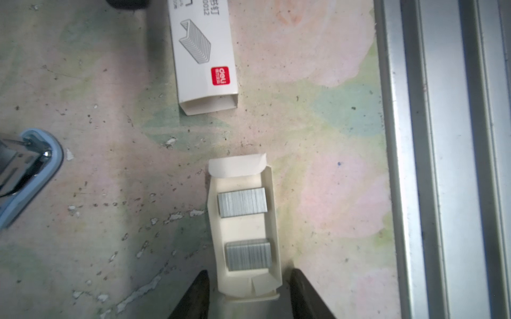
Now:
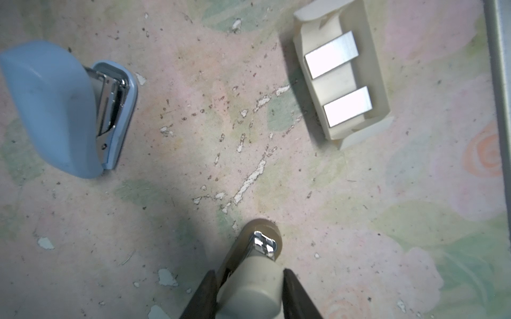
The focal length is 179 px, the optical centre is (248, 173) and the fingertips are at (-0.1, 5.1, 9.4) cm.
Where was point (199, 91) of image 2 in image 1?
[118, 185]
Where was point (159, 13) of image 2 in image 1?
[107, 109]
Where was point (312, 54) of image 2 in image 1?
[225, 194]
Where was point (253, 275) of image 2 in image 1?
out of view
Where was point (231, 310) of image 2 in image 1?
out of view
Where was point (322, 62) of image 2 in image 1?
[233, 205]
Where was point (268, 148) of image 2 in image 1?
[168, 265]
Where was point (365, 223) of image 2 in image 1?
out of view
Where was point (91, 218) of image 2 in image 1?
out of view
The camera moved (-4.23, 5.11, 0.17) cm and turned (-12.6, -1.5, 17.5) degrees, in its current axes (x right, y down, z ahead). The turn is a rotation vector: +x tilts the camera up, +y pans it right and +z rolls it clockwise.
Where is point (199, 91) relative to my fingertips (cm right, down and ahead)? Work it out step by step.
In image 1: (118, 185)
Lens distortion: small
Corrected for the turn = (118, 185) rotated by (12.6, 1.5, -17.5) degrees = (130, 183)
Disparity in y = 183 - 91 = 92 px
Pixels from centre = 183 - 173 = 10 px
Depth = (focal length * move down - pixels from centre * move ahead) / disparity = (179 * 5.11 - 10 * 0.17) / 92 = (914.69 - 1.7) / 92 = 912.99 / 92 = 9.9 cm
Right of the camera: about -2.8 cm
Down from the camera: about -4.2 cm
From the fingertips = (right, down, depth) - fingertips = (-2.8, -4.2, 9.9) - (-0.1, 5.1, 9.4) = (-2.7, -9.3, 0.5) cm
Between the fingers? no
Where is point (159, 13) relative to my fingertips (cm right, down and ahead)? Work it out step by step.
In image 1: (107, 109)
Lens distortion: small
Corrected for the turn = (107, 109) rotated by (12.6, 1.5, -17.5) degrees = (84, 113)
Disparity in y = 113 - 13 = 100 px
Pixels from centre = 113 - 173 = -60 px
Depth = (focal length * move down - pixels from centre * move ahead) / disparity = (179 * 5.11 - (-60) * 0.17) / 100 = (914.69 - (-10.2)) / 100 = 924.89 / 100 = 9.2 cm
Right of the camera: about -4.6 cm
Down from the camera: about -7.7 cm
From the fingertips = (right, down, depth) - fingertips = (-4.6, -7.7, 9.2) - (-0.1, 5.1, 9.4) = (-4.5, -12.8, -0.2) cm
Between the fingers? no
